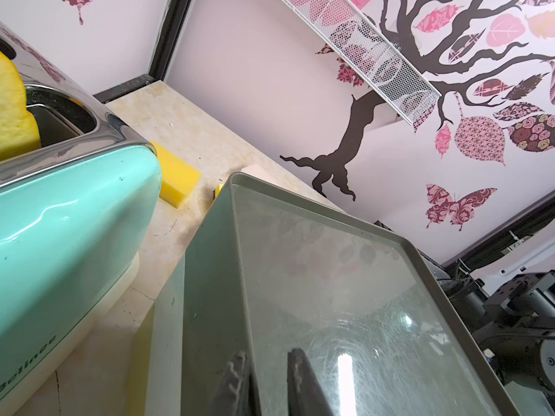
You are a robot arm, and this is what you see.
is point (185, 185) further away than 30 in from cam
no

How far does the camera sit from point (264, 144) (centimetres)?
Roughly 80 cm from the viewpoint.

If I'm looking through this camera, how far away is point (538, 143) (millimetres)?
Depth: 704 mm.

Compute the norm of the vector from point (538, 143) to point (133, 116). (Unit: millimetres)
Roughly 923 mm in a straight line.

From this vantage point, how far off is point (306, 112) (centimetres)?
Its depth is about 74 cm.

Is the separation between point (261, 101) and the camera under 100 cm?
yes

